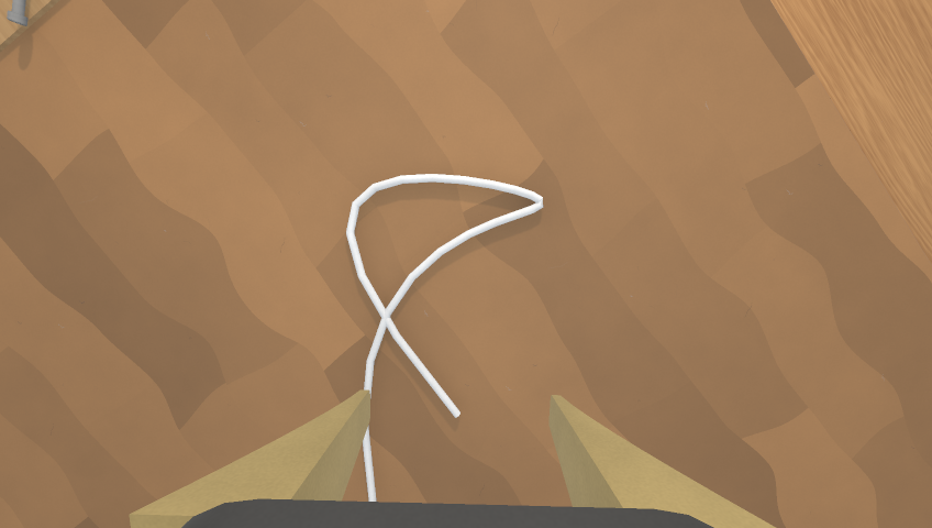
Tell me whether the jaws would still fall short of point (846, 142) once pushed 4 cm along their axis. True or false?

True.

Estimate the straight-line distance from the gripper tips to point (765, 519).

Roughly 20.4 cm.

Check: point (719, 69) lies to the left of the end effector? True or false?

False.

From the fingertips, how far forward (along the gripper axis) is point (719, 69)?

Roughly 6.1 cm ahead of the tips.

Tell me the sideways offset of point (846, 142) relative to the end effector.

Maybe 18.8 cm to the right.

